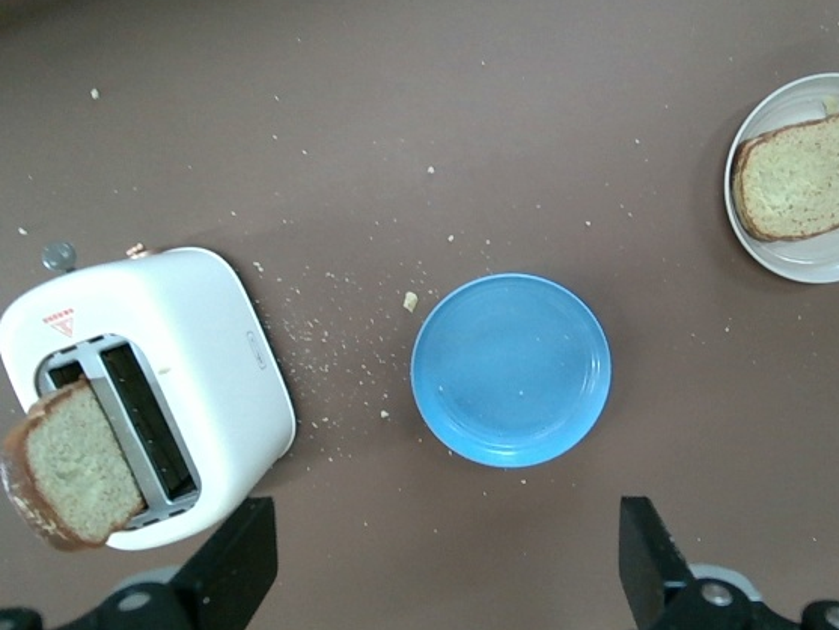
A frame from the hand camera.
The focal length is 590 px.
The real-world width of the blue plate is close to 8in.
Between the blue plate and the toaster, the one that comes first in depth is the toaster.
